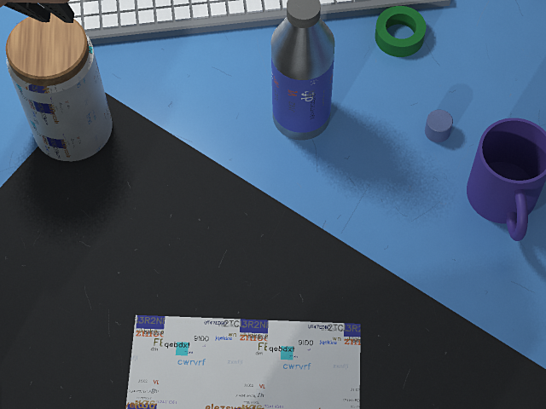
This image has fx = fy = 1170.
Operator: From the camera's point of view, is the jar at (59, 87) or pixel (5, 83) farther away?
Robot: pixel (5, 83)
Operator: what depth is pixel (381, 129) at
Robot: 46.3 inches
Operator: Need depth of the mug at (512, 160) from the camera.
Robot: 45.2 inches
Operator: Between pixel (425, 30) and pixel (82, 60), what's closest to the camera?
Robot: pixel (82, 60)
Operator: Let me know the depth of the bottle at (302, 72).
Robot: 41.8 inches
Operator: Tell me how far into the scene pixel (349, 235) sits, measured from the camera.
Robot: 44.3 inches
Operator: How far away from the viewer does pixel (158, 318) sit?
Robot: 42.8 inches
